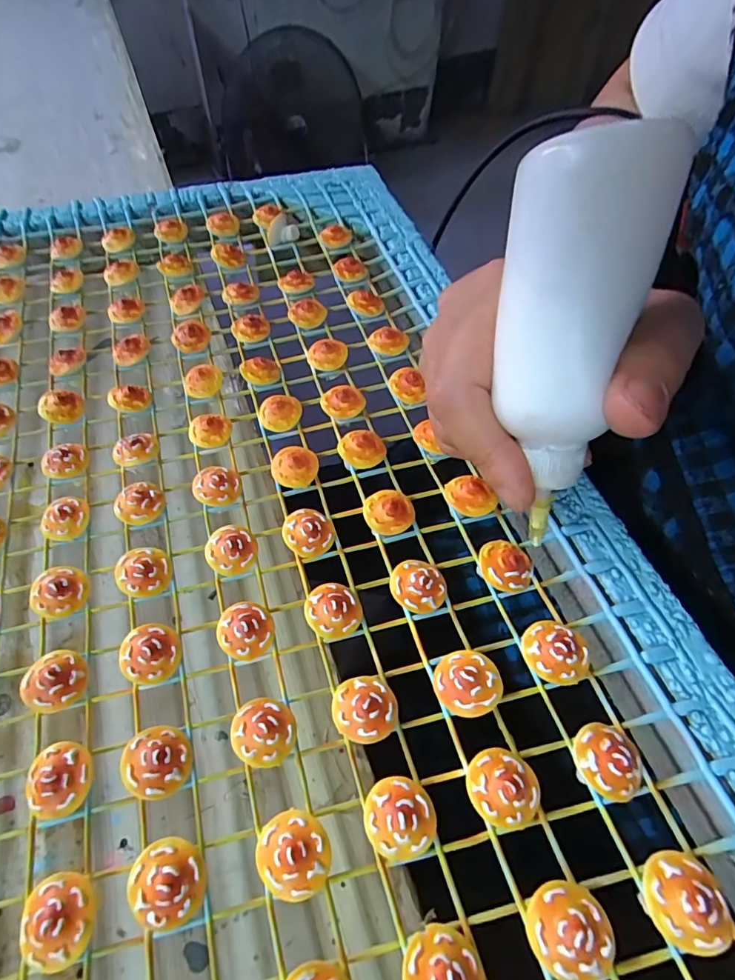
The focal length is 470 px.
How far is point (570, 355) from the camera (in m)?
0.112
